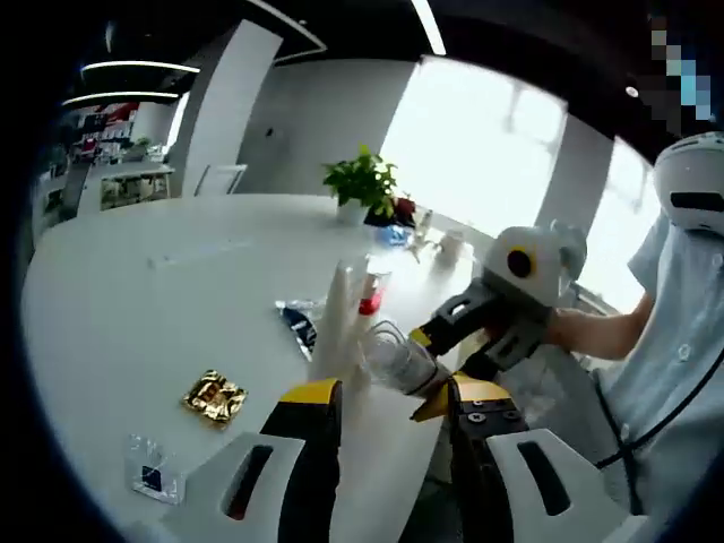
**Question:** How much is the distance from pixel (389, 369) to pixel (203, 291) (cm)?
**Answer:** 38.1

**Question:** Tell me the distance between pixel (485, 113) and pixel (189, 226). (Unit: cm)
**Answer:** 256.9

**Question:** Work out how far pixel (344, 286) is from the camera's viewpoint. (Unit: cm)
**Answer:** 17.0

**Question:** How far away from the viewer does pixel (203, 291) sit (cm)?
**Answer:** 32.8

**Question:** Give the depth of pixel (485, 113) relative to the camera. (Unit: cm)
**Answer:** 184.9

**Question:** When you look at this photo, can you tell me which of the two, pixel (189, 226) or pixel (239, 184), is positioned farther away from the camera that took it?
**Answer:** pixel (239, 184)

